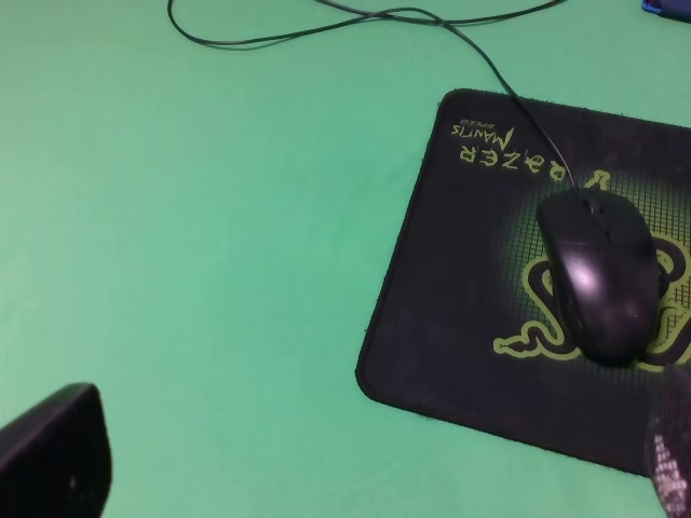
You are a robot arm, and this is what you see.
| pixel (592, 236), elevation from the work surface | 0.036 m |
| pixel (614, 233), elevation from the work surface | 0.036 m |
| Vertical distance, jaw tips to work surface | 0.229 m |
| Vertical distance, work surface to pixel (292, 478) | 0.000 m |
